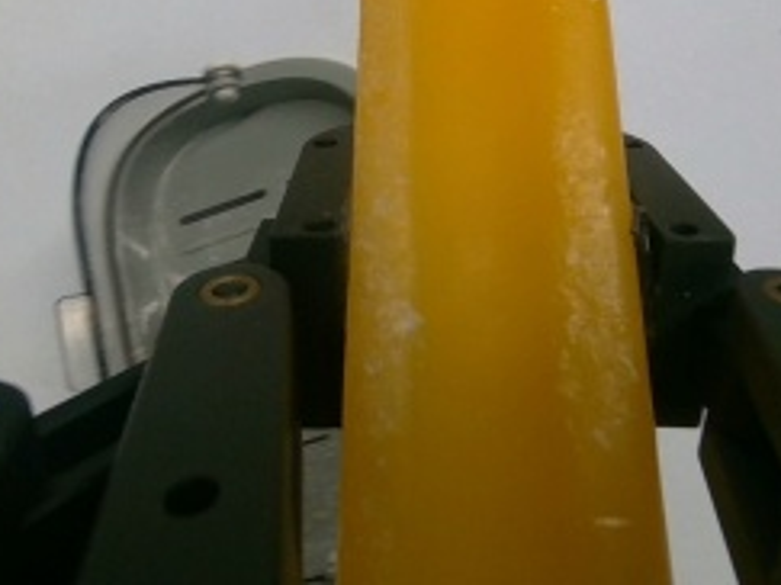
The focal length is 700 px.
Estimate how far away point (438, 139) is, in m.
0.082
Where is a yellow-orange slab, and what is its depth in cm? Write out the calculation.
Pixel: (493, 136)
Edge pixels: (351, 210), (631, 210)
Apparent size = 631 - 351 = 280 px
Actual size: about 3.2 cm
Depth = focal length * actual size / apparent size = 700 * 3.2 / 280 = 8.0 cm
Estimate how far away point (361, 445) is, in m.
0.070
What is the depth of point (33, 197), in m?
0.209
